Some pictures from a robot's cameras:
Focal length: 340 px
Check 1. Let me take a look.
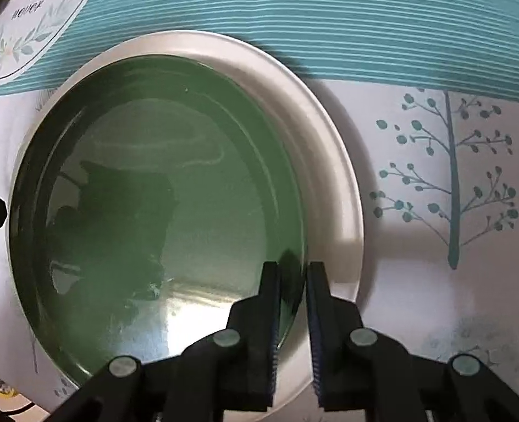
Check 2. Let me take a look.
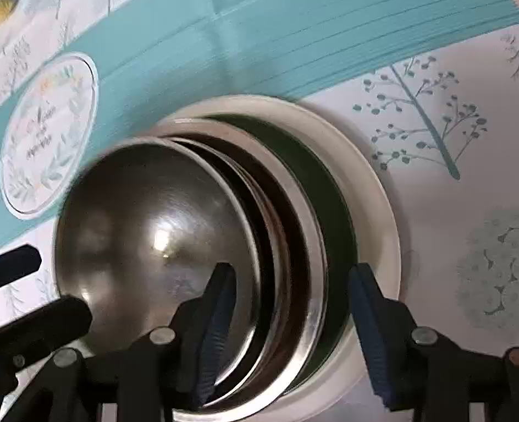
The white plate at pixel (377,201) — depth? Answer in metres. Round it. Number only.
0.18
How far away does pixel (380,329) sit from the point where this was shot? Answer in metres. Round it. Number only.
0.08
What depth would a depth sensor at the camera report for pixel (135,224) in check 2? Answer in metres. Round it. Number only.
0.16
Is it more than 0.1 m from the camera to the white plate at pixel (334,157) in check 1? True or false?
True
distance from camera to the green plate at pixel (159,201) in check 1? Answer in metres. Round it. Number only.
0.16
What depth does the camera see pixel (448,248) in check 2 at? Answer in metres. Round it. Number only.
0.18
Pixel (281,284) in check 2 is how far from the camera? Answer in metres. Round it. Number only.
0.12
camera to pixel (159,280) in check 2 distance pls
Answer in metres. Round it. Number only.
0.16
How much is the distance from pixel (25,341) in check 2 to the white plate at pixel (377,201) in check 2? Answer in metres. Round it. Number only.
0.18
